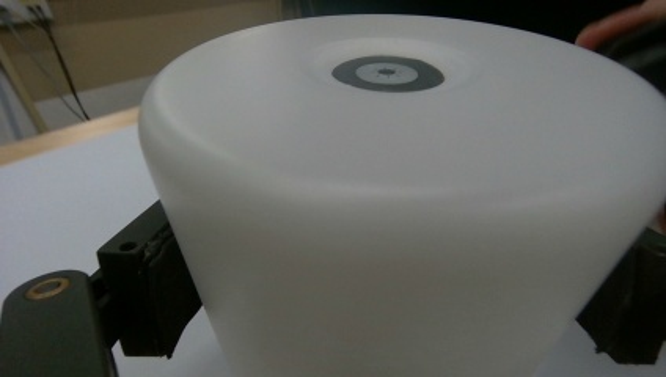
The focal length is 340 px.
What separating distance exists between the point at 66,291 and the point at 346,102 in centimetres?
6.4

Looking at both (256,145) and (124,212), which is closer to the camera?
(256,145)

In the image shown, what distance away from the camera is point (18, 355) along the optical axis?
50mm

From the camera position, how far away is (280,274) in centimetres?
5.2

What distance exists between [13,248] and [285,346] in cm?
25.9

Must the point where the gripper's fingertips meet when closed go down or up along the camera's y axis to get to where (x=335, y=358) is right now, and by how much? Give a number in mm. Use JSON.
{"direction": "down", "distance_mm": 28}

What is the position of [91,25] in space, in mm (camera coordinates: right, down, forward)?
(-900, -607, 1261)

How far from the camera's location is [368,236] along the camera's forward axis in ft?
0.152

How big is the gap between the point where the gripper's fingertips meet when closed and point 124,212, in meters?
0.217

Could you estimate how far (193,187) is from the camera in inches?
2.07

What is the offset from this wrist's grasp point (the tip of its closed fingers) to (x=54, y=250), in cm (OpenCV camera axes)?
(-19.3, 3.9, 11.1)

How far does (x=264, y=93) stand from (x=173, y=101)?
0.054ft

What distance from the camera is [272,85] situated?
0.215 feet

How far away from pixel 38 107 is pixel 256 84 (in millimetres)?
1656

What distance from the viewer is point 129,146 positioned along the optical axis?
0.328 metres

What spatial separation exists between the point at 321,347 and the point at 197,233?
2.9cm

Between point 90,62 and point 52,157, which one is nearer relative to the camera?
point 52,157

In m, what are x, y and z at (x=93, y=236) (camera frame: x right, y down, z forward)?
(-0.165, 0.033, 0.232)

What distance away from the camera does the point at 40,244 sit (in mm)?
226

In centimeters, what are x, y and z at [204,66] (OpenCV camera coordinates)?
(-2.7, -2.5, 7.0)

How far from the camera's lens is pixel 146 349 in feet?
0.253

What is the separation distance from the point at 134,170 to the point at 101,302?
266 millimetres

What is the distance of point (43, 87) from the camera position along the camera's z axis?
125.0 cm

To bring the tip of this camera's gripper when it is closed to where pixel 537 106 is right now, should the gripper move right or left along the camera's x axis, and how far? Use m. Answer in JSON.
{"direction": "right", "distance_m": 0.026}

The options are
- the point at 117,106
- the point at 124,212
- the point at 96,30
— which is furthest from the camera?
the point at 117,106

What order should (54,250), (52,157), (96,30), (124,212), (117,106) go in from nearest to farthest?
(54,250)
(124,212)
(52,157)
(96,30)
(117,106)

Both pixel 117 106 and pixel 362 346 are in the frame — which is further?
pixel 117 106
